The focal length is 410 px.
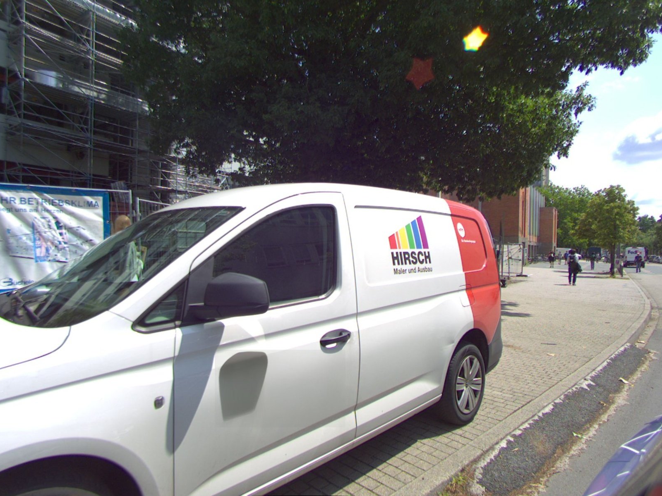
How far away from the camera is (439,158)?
53.5 ft

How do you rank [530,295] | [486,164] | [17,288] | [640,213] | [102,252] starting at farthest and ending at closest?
[640,213], [486,164], [530,295], [102,252], [17,288]

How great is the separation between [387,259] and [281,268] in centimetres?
78

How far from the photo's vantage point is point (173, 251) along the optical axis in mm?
1846

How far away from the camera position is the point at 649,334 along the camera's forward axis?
8150mm

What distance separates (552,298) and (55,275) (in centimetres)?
1279

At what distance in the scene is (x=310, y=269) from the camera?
8.45 feet

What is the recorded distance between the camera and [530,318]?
28.0 ft

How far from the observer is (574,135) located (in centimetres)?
1747

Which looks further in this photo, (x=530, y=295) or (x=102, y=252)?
(x=530, y=295)

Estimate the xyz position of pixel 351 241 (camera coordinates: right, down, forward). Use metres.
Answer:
(0.12, -0.04, 2.50)

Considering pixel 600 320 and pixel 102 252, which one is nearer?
pixel 102 252

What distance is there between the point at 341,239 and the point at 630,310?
11.0 m

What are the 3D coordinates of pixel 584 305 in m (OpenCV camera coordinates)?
(6.50, 1.42, 11.04)

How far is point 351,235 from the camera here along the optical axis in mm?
2506

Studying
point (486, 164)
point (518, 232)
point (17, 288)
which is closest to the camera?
point (17, 288)

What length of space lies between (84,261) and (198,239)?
53.3 inches

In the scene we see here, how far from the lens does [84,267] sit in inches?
108

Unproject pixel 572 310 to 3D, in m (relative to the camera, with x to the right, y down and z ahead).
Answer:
(5.52, 1.38, 9.82)

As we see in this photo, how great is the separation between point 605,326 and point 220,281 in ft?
25.2

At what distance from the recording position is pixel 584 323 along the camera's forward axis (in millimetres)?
8207

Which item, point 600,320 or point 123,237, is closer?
point 123,237

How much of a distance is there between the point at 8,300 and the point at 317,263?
181 centimetres
